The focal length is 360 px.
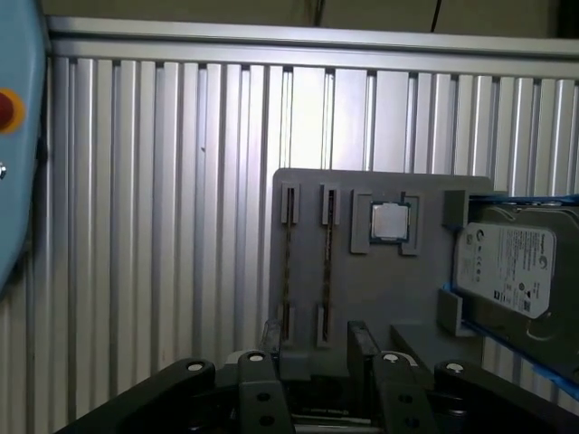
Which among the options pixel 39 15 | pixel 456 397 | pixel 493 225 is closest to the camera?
pixel 456 397

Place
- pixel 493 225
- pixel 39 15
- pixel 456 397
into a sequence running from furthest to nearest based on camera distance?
pixel 39 15 > pixel 493 225 > pixel 456 397

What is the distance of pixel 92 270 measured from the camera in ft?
1.107

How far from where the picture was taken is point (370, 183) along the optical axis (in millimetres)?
329

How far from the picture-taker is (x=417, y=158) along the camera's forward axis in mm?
335

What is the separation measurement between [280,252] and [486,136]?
0.730 feet

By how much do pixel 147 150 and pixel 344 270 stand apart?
0.703 ft

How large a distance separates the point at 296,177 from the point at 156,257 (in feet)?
0.495

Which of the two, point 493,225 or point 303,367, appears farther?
point 303,367

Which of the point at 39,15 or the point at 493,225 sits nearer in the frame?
the point at 493,225

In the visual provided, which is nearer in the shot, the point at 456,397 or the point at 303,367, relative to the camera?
the point at 456,397

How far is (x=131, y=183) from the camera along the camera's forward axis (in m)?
0.333

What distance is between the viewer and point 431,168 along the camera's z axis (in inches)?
13.23

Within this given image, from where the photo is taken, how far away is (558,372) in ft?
0.688

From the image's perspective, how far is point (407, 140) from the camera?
1.102 ft

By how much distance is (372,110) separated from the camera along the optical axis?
1.096ft

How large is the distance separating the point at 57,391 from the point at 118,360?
67 millimetres

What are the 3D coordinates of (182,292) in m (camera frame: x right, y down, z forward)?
(-0.102, 0.068, 0.339)

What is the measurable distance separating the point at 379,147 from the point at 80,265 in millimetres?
302

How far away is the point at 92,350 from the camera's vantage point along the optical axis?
0.342m

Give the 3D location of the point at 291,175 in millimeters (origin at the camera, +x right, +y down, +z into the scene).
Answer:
(2, -41, 328)

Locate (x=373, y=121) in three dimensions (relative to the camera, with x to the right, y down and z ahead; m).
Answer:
(0.078, -0.093, 0.334)

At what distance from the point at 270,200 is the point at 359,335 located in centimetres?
21.4
